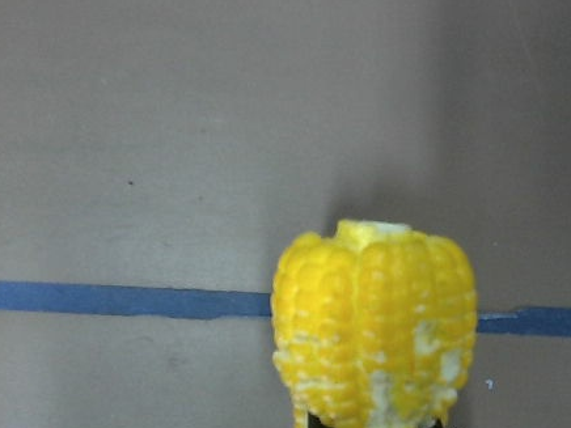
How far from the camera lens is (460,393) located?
203 mm

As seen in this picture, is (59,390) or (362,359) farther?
(59,390)

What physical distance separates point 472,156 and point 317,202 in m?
0.05

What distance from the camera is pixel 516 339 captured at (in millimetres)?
200

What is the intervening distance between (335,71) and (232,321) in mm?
90

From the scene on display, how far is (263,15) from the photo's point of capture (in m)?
0.20

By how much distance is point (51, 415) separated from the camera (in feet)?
0.70

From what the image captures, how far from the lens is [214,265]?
8.10 inches

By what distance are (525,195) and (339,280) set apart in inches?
3.72

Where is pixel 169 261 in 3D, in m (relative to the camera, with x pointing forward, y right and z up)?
(0.207, -0.039, -0.016)

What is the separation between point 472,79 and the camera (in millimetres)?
195

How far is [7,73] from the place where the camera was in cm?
20.6

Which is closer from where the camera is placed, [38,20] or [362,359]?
[362,359]

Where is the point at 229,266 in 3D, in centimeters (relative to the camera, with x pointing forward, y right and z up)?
(20.5, -1.9, -1.8)

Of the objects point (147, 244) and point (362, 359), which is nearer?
point (362, 359)

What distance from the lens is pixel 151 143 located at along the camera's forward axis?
0.670ft

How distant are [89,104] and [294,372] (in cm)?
11.8

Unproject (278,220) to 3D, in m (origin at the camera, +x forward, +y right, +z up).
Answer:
(0.203, -0.002, -0.002)

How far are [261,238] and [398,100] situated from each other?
0.06m

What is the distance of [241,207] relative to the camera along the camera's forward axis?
0.668 ft

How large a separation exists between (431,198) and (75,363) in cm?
13.3
